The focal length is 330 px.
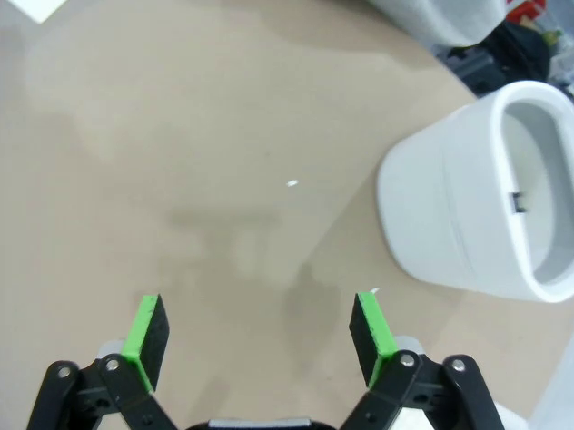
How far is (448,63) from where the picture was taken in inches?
51.64

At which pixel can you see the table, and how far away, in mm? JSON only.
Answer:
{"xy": [106, 161], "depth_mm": 225}

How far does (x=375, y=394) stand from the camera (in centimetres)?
8.2

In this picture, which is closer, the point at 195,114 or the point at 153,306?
the point at 153,306

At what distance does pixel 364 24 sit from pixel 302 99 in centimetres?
11.4

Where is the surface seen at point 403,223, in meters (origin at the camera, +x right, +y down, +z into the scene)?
(0.086, 0.006, 0.234)

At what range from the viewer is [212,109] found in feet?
0.804

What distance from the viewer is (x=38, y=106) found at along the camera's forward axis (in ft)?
0.704

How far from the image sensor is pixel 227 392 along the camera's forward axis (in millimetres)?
230

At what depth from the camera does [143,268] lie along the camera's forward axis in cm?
22.6

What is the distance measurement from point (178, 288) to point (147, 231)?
4.7cm

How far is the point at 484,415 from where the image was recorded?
0.069 metres

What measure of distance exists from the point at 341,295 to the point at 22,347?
0.907ft

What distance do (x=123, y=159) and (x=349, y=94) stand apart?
192mm

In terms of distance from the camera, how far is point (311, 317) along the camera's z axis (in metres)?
0.248

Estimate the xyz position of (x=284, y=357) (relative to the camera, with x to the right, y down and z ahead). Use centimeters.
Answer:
(-0.2, 11.1, 24.1)

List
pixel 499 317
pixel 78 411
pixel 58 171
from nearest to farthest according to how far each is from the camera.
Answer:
pixel 78 411
pixel 58 171
pixel 499 317

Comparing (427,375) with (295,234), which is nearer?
(427,375)
